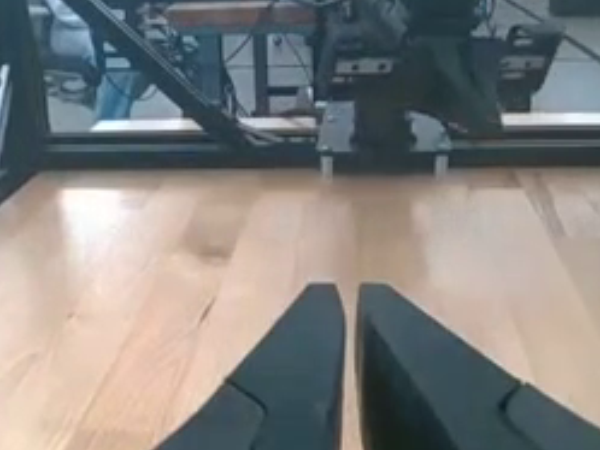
Estimate the real-world distance between the point at 150,354 and the point at 87,323.
=> 6.0 cm
Estimate the real-world distance between the point at 514,92 and the point at 350,193.
=> 16.8 cm
Estimate the real-world distance between the point at 420,152 and the point at 275,304.
=> 29.3 cm
